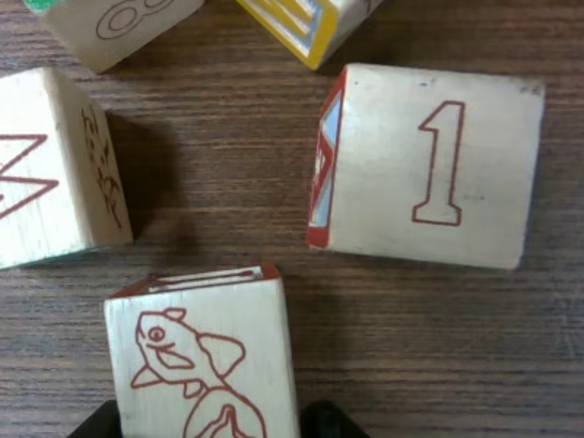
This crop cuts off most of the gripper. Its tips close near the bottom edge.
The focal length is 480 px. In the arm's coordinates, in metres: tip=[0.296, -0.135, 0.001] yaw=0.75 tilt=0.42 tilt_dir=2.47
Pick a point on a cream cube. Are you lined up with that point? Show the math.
Cream cube: pixel (6, 140)
Where the gripper would land: (217, 426)
Gap right in the image: about -0.034 m
Gap up in the image: about 0.053 m
Image right, in the arm's axes = (cos(yaw), sin(yaw)) = (cos(0.75), sin(0.75)) = (0.732, 0.682)
Image up, in the arm's axes = (-sin(yaw), cos(yaw)) = (-0.682, 0.732)
Move = gap right * image right + gap up * image up = -0.034 * (0.732, 0.682) + 0.053 * (-0.682, 0.732) = (-0.061, 0.016) m
New position = tip + move = (0.296, -0.135) + (-0.061, 0.016) = (0.235, -0.119) m
Length of the move = sqrt((-0.061)^2 + 0.016^2) = 0.063 m
Lined up (within 0.02 m)? 0.063 >= 0.02, so no
